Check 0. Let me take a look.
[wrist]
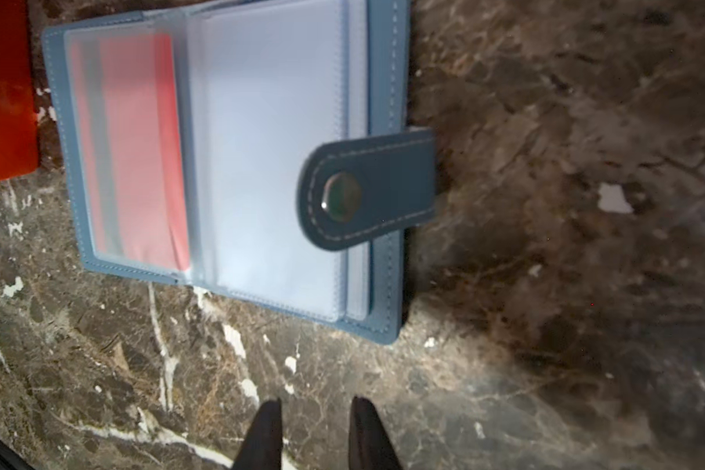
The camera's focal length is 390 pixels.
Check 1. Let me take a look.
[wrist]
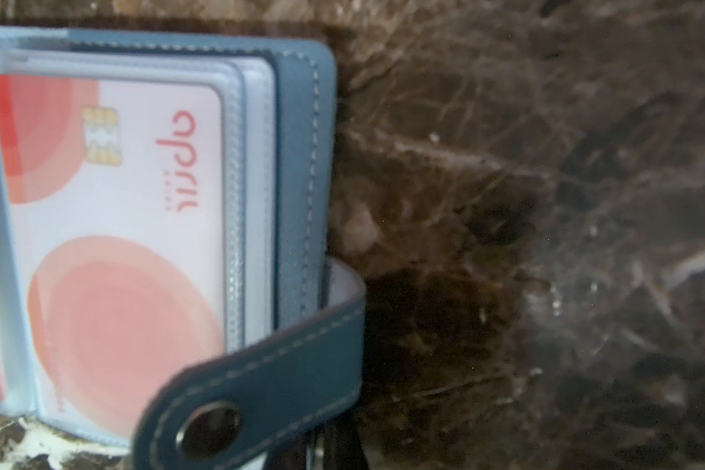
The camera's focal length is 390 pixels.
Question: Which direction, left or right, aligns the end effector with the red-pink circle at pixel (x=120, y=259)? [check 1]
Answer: My answer: left.

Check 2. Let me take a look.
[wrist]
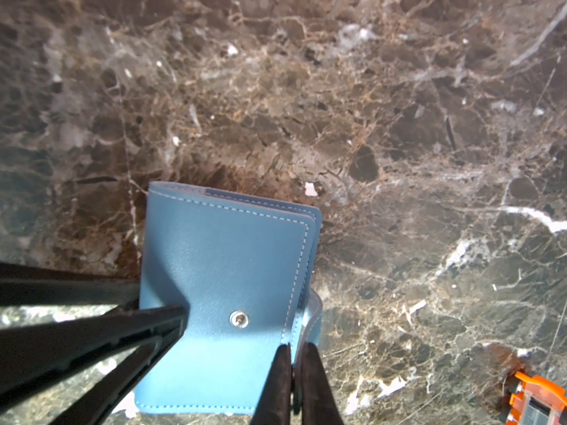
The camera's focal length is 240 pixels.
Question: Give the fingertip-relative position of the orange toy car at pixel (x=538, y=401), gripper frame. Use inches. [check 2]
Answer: Move the gripper 6.3 inches right, 3.1 inches down and 1.0 inches forward.

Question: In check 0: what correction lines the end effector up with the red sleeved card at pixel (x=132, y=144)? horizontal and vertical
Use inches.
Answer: Adjust 2.8 inches left and 1.3 inches up.

